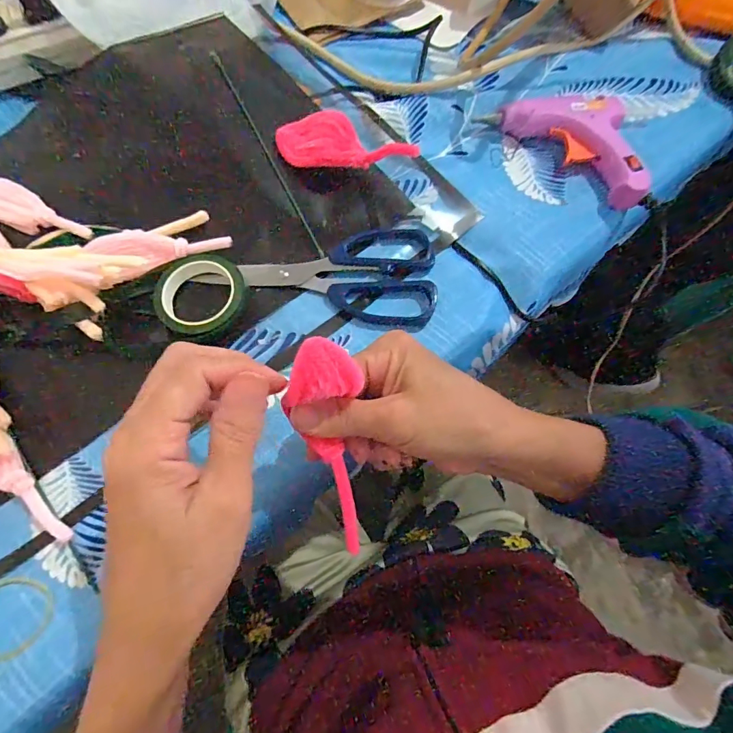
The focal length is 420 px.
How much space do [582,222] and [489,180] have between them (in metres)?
0.080

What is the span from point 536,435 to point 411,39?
0.391 meters

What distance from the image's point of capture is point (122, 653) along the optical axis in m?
0.155

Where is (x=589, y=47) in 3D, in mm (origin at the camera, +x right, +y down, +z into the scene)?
(209, -300, 399)

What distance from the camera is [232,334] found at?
283 millimetres

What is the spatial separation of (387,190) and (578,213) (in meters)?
0.152

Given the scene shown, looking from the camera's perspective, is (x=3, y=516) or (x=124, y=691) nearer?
(x=124, y=691)

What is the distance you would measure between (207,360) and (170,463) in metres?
0.043

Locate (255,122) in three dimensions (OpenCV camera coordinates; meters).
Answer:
(-0.084, -0.185, 0.322)

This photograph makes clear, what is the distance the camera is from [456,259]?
0.314 meters

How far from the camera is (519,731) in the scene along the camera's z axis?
0.202 meters

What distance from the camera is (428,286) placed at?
0.303 m

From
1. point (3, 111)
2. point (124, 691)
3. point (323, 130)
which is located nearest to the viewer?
point (124, 691)

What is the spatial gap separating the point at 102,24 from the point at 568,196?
1.252 feet

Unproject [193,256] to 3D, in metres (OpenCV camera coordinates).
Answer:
(-0.120, -0.076, 0.294)

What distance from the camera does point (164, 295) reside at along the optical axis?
28.2 centimetres

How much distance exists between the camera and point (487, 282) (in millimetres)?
312

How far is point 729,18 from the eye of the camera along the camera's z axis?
1.396 feet

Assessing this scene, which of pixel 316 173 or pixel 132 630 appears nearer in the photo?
pixel 132 630

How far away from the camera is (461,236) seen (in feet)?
1.053

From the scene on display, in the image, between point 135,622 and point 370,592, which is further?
point 370,592

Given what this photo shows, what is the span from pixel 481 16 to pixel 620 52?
0.136m

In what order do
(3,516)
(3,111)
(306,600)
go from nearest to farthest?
(3,516) → (3,111) → (306,600)
